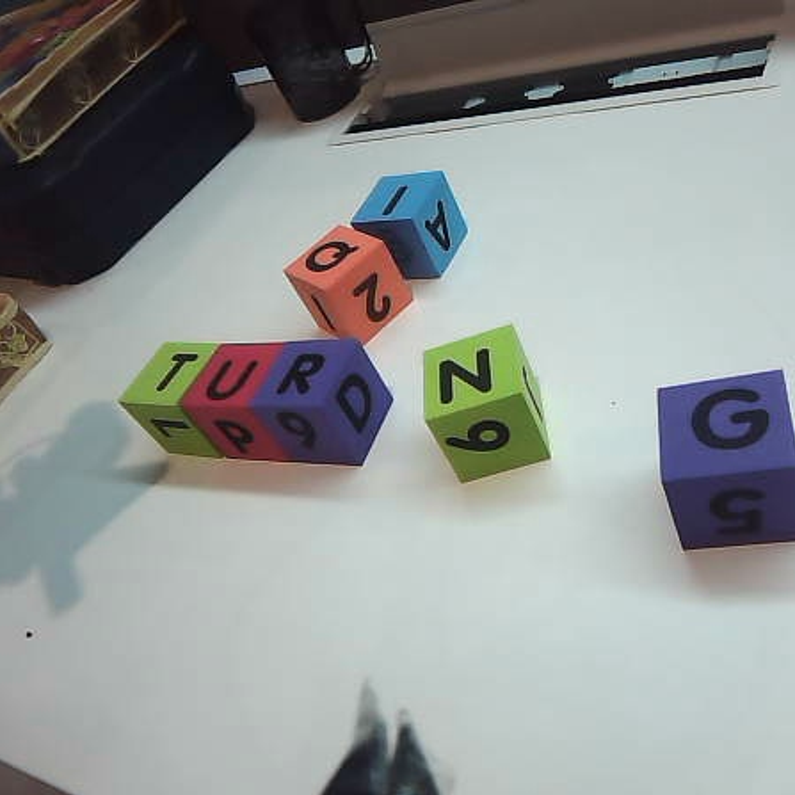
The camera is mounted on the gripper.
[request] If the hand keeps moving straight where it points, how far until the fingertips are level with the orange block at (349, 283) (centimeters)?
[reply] 41.1
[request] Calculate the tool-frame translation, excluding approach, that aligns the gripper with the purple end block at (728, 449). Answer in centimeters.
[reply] 10.7 right and 9.0 down
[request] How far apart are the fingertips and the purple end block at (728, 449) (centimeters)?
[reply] 24.6
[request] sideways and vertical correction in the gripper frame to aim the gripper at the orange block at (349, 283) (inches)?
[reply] 2.8 left and 4.2 down
